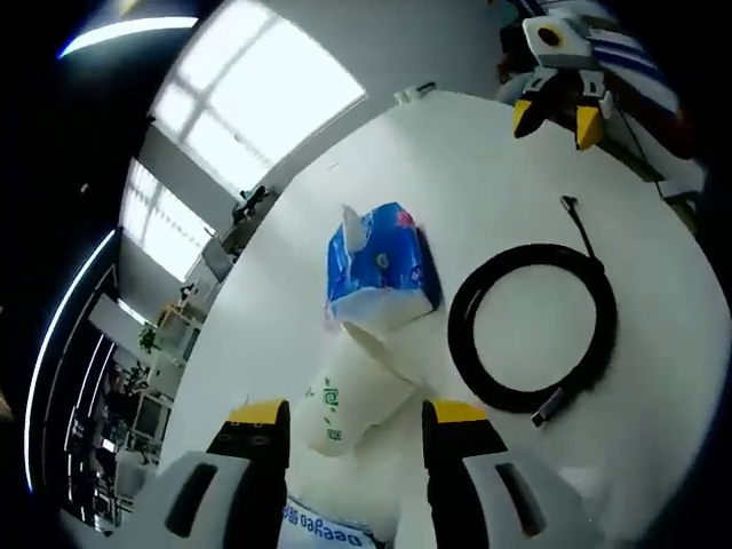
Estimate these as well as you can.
Input: How far away does the spot at pixel (421,102) sit from the point where this was shot (millimeters)? Roughly is fine.
Output: 826 millimeters
Input: Nearer to camera: the spot at pixel (313,110), or the spot at pixel (420,221)?
Output: the spot at pixel (420,221)
Input: Figure out whether the spot at pixel (432,117) or the spot at pixel (193,300) is nearer the camera.
Output: the spot at pixel (432,117)
Input: Which is closest to the camera between the spot at pixel (165,232) and the spot at pixel (472,111)?
Output: the spot at pixel (472,111)
